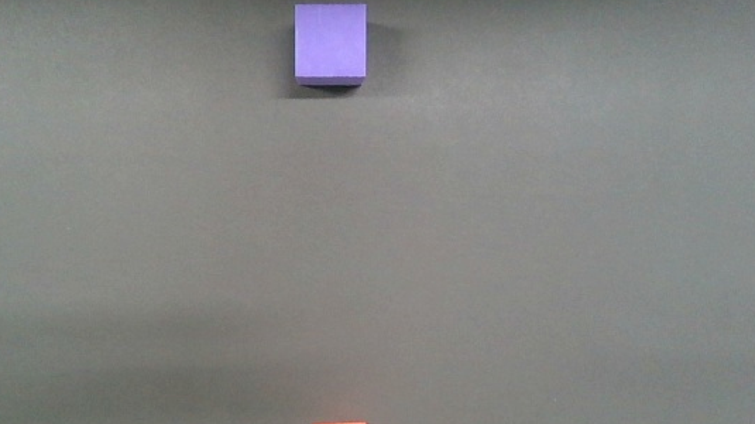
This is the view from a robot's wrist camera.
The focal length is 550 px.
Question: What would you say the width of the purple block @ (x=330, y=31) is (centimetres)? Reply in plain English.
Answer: The purple block @ (x=330, y=31) is roughly 6 cm across.

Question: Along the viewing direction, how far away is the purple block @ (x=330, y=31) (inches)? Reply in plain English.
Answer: From the lens, the purple block @ (x=330, y=31) is about 18 in away.

